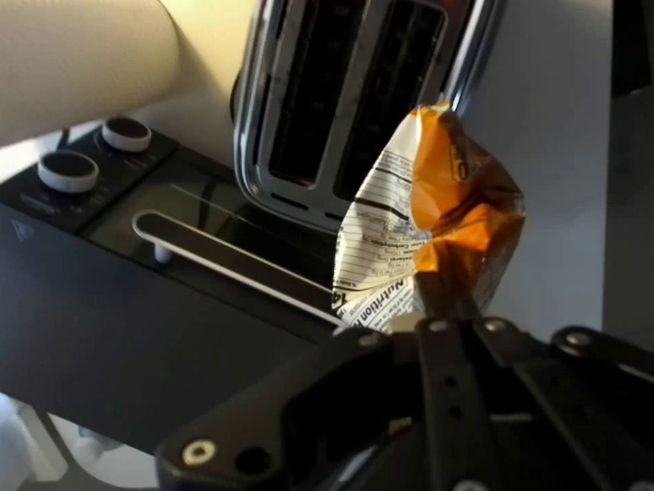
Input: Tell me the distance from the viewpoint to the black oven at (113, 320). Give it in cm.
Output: around 42.9 cm
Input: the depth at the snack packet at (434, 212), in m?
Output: around 0.169 m
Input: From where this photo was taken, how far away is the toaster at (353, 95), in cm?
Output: around 32.8 cm
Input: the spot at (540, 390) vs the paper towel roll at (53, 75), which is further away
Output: the paper towel roll at (53, 75)
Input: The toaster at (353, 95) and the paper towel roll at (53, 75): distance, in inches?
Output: around 8.0 in
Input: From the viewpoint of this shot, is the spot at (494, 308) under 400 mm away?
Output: no
